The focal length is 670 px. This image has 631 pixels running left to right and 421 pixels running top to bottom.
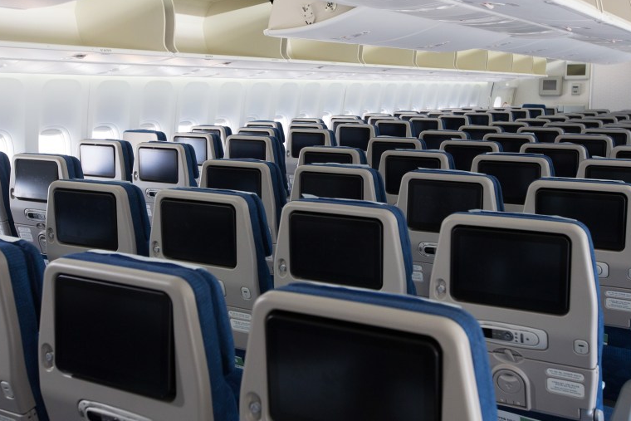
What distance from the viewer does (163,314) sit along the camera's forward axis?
1.79 meters

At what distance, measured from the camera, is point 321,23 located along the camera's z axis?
6.68 meters

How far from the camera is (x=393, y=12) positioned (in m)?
6.53

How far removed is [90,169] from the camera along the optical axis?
295 inches

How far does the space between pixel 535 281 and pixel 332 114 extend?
15.8 meters

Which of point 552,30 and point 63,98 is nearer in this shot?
point 552,30

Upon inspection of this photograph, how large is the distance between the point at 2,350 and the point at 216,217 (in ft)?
4.44

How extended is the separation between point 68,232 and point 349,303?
3053 mm

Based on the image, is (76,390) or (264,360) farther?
(76,390)

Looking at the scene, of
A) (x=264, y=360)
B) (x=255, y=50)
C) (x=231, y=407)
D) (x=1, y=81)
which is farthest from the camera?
(x=255, y=50)

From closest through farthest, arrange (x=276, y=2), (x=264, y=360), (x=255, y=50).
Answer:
(x=264, y=360)
(x=276, y=2)
(x=255, y=50)

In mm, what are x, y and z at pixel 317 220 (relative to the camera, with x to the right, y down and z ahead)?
(9, 45, 3008)

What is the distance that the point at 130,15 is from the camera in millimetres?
8365

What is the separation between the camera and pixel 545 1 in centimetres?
486

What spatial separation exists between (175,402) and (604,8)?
19.4 feet

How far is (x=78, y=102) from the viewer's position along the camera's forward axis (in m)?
10.1

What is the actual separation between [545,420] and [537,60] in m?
23.8

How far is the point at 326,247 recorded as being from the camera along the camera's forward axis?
3.06m

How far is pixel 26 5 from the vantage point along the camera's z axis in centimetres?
434

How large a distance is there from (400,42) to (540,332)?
7.22 m

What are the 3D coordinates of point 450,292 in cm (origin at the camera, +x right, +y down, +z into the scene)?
(55, 34, 274)

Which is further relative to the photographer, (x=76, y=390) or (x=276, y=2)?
(x=276, y=2)

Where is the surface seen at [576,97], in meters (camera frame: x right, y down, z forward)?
(9.82, -4.25, 24.93)
